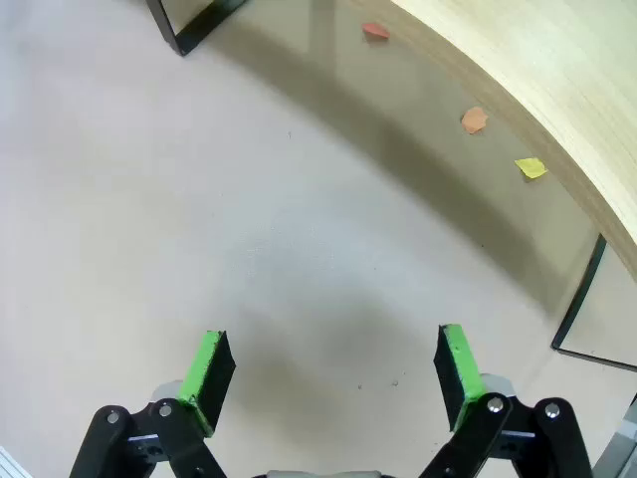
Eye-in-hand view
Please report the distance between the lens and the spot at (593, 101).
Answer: 4.0 inches
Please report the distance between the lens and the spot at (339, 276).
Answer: 9.7 inches
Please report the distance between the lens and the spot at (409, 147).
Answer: 10.1 inches
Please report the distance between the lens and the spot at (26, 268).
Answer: 8.8 inches
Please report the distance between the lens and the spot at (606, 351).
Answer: 10.4 inches
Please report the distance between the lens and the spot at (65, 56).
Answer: 9.2 inches
